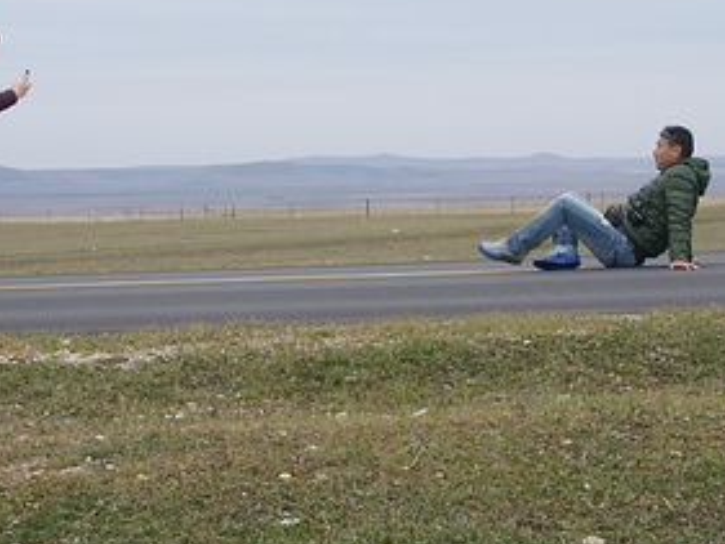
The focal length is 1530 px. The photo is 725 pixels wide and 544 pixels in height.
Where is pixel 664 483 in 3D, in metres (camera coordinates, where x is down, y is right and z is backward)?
(0.96, 1.37, -6.99)

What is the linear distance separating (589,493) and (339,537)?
1.19 meters

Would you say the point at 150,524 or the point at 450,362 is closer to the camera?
the point at 150,524

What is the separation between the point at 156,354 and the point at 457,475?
123 inches

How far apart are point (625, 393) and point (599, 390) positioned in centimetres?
15

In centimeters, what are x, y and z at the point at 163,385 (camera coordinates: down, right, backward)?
(69, -120, -918)

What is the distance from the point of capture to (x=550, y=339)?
32.0 ft

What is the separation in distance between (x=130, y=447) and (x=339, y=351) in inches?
85.2

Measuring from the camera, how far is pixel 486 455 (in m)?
7.37

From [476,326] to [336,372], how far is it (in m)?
1.44

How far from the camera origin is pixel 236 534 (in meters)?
6.55

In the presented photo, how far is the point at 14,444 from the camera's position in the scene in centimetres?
789

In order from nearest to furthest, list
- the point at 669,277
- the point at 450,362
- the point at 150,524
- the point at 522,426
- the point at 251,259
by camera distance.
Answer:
1. the point at 150,524
2. the point at 522,426
3. the point at 450,362
4. the point at 669,277
5. the point at 251,259

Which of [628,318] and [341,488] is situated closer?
[341,488]

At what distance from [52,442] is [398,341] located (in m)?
2.65

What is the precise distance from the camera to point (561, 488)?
22.8ft

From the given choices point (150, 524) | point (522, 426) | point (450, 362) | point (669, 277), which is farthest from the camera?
point (669, 277)

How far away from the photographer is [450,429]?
7.82 meters

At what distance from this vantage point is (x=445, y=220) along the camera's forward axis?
5339cm

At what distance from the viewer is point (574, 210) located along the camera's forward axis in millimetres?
14727

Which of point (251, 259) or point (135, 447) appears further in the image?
point (251, 259)

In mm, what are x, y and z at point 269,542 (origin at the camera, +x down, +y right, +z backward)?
(1156, -396, -6472)

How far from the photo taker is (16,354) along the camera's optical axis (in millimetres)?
9699
